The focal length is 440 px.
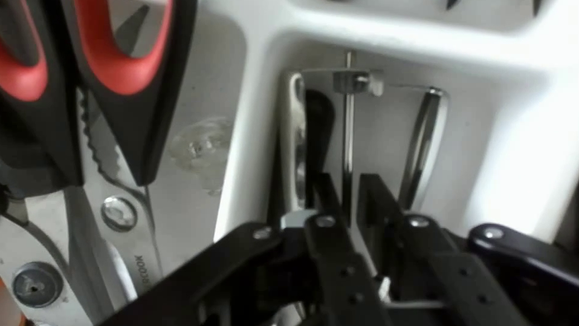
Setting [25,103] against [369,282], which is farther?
[25,103]

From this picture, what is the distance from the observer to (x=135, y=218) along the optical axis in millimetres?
161

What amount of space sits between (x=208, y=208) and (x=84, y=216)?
0.168ft

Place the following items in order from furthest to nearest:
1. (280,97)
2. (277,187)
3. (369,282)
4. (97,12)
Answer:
1. (277,187)
2. (280,97)
3. (97,12)
4. (369,282)

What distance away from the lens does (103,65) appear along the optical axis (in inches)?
5.33

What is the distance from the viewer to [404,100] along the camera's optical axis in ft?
0.56

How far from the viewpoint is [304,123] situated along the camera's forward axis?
15.8 cm

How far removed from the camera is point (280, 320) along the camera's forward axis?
18.4 cm

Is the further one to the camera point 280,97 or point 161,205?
point 161,205

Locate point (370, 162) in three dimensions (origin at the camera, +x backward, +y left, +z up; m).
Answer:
(-0.181, -0.032, 0.000)

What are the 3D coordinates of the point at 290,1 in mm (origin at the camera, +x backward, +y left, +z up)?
(-134, 0, 49)

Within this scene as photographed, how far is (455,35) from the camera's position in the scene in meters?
0.13

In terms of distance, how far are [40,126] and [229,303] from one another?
0.316ft

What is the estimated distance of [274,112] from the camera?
0.16 m

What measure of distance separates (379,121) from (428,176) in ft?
0.09

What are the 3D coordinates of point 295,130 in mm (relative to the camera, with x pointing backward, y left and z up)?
(-158, -2, 12)

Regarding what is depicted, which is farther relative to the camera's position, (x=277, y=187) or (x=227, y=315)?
(x=277, y=187)

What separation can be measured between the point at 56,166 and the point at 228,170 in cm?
6.5

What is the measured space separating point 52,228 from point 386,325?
0.14 meters

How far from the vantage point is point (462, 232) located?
0.574 ft

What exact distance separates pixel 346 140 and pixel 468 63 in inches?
1.97

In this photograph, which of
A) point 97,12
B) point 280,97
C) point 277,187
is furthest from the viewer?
point 277,187

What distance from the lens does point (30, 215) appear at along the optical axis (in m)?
0.17
